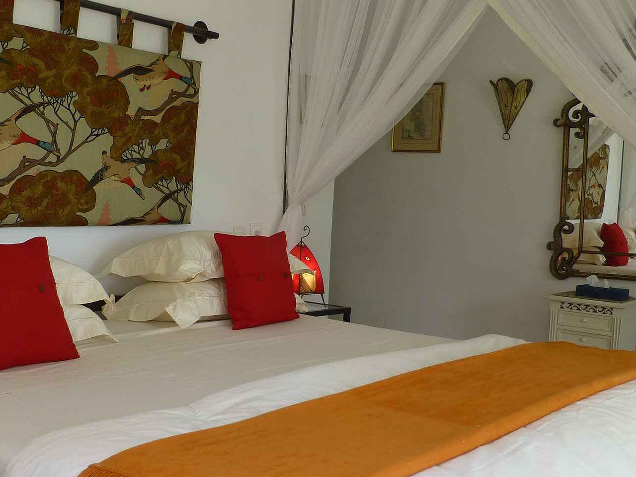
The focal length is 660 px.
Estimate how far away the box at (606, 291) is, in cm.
305.4
